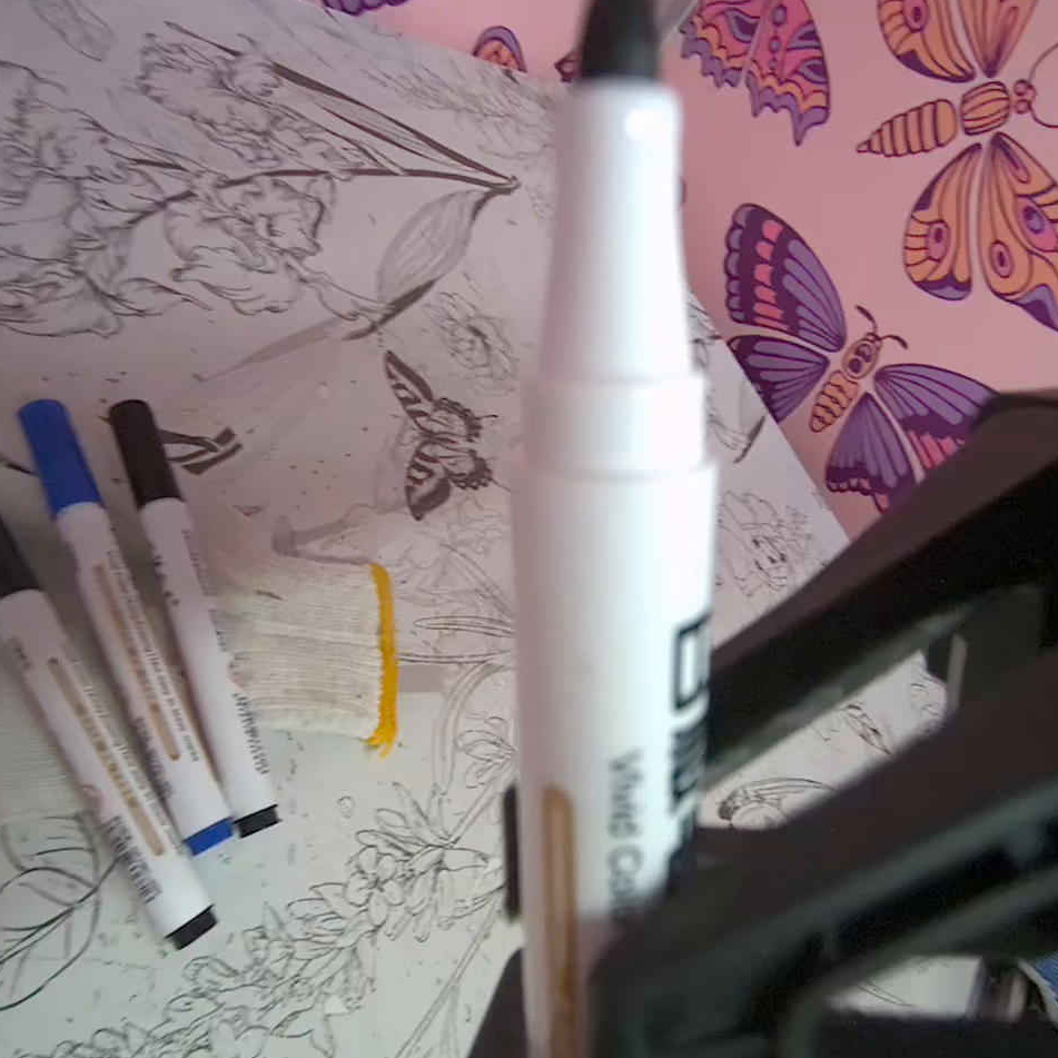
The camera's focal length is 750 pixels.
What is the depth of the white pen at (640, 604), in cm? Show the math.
True size ≈ 1.2 cm
Edge pixels: (518, 604), (710, 604)
Size in pixels = 710 - 518 = 192 px
Distance = focal length × true size / size in pixels = 750 × 1.2 / 192 = 4.7 cm
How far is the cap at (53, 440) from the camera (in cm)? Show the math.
True size ≈ 3.3 cm
Edge pixels: (38, 400), (76, 503)
Size in pixels = √((76 - 38)² + (503 - 400)²) = 110 px
Distance = focal length × true size / size in pixels = 750 × 3.3 / 110 = 22.5 cm
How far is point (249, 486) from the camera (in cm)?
29.3
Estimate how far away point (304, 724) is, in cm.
26.0
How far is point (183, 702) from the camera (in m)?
0.228
